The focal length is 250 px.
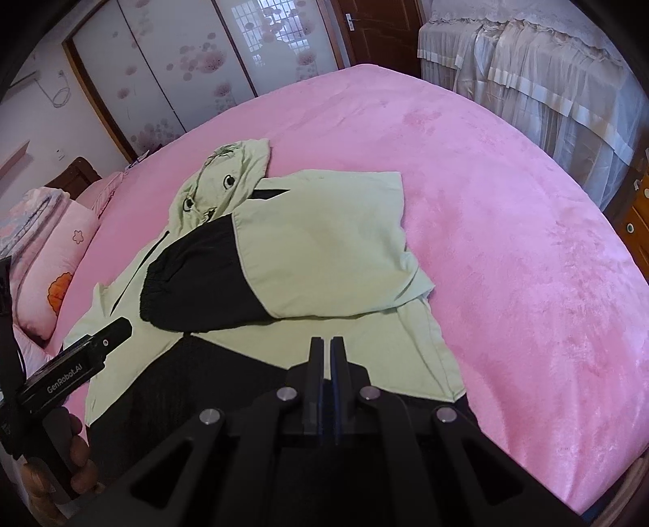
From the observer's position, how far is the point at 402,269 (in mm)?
231

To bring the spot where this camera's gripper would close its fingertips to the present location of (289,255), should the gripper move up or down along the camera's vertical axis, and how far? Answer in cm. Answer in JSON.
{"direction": "up", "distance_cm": 6.5}

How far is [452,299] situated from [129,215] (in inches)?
37.63

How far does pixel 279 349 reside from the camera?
23.0 centimetres

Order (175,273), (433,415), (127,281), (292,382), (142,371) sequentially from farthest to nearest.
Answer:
(127,281) > (175,273) > (142,371) > (292,382) > (433,415)

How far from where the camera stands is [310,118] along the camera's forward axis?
1.932 ft

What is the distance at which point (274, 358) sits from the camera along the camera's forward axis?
0.226m

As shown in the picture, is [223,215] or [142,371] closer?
[142,371]

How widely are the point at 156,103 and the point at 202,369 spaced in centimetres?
239.6

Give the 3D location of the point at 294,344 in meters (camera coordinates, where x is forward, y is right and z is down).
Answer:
(0.228, -0.029, 0.062)

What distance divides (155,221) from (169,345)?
0.415m

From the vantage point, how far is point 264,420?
64 millimetres

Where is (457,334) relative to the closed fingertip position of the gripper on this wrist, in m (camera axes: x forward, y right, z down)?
(0.068, 0.118, 0.013)

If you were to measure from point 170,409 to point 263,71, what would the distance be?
2.180 meters

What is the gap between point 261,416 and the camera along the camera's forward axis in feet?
0.218

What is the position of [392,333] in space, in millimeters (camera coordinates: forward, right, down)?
(209, 59, 48)

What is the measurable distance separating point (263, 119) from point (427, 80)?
1.391 m

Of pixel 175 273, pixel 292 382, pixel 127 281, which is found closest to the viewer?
pixel 292 382

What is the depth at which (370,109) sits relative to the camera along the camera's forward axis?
0.519 metres

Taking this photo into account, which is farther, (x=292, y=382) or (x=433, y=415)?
(x=292, y=382)

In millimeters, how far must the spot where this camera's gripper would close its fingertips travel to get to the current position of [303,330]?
108

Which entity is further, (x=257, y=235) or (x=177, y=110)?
(x=177, y=110)

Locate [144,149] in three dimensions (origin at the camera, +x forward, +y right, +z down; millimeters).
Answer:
(1701, -1776, -1269)

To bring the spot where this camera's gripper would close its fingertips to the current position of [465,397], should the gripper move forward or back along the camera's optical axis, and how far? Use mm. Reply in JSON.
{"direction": "forward", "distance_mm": 31}

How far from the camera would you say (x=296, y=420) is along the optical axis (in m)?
0.069

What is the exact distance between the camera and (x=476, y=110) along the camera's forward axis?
1.316 ft

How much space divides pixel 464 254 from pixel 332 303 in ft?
0.488
